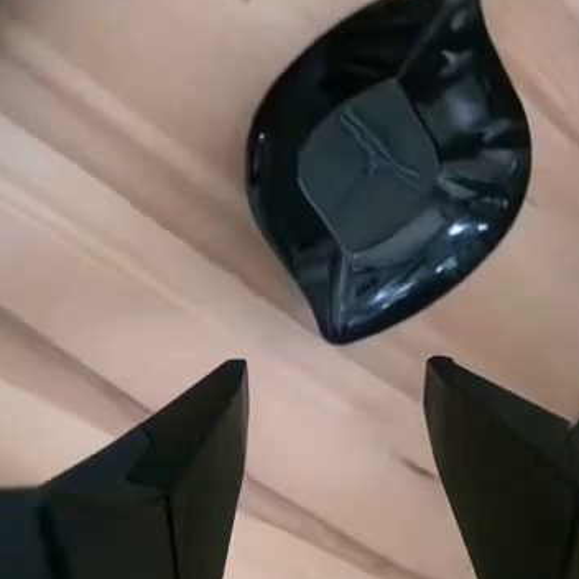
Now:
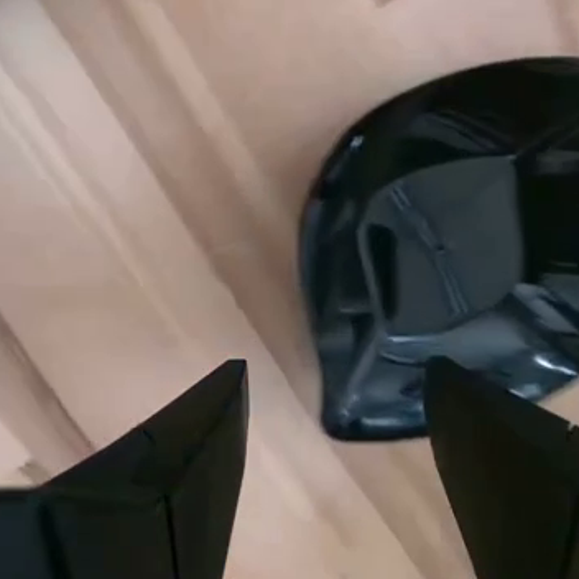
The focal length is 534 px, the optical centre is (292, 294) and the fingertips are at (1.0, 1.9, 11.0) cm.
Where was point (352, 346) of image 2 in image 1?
[328, 273]
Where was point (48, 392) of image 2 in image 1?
[112, 388]
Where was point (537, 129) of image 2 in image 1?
[406, 49]
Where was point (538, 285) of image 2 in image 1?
[444, 171]
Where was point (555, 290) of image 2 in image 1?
[454, 171]
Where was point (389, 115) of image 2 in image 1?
[285, 86]
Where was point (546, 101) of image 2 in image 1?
[404, 23]
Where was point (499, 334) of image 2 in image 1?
[428, 221]
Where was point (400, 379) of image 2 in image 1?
[364, 281]
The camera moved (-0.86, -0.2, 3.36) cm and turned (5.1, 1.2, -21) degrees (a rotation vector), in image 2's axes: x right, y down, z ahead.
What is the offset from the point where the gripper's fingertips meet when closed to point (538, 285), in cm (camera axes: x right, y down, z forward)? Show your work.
Same point in image 1: (444, 171)
Lens distortion: small
With the camera's turn undone = (444, 171) rotated by (-5.1, -1.2, 21) degrees = (455, 279)
Disparity in x = 455 - 538 = -83 px
Pixels from centre = 455 - 292 = 163 px
Depth = (focal length * move right - pixels from centre * move ahead) / disparity = (534 * (-0.86) - 163 * 3.36) / (-83) = (-459.24 - 547.68) / (-83) = -1006.92 / (-83) = 12.1 cm
Right of the camera = (x - centre x) * depth / focal length = (538 - 292) * 12.1 / 534 = 5.6 cm
Down from the camera = (y - centre y) * depth / focal length = (285 - 294) * 12.1 / 534 = -0.2 cm
From the fingertips = (right, down, depth) - fingertips = (5.6, -0.2, 12.1) - (1.0, 1.9, 11.0) = (4.6, -2.1, 1.1) cm
Would the fingertips close on that exact spot? no
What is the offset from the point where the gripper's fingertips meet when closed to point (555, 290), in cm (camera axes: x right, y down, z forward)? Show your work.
Same point in image 1: (454, 171)
Lens distortion: small
With the camera's turn undone = (454, 171) rotated by (-5.1, -1.2, 21) degrees = (464, 282)
Disparity in x = 464 - 555 = -91 px
Pixels from centre = 464 - 292 = 172 px
Depth = (focal length * move right - pixels from centre * move ahead) / disparity = (534 * (-0.86) - 172 * 3.36) / (-91) = (-459.24 - 577.92) / (-91) = -1037.16 / (-91) = 11.4 cm
Right of the camera = (x - centre x) * depth / focal length = (555 - 292) * 11.4 / 534 = 5.6 cm
Down from the camera = (y - centre y) * depth / focal length = (290 - 294) * 11.4 / 534 = -0.1 cm
From the fingertips = (right, down, depth) - fingertips = (5.6, -0.1, 11.4) - (1.0, 1.9, 11.0) = (4.6, -2.0, 0.4) cm
Would the fingertips close on that exact spot? maybe
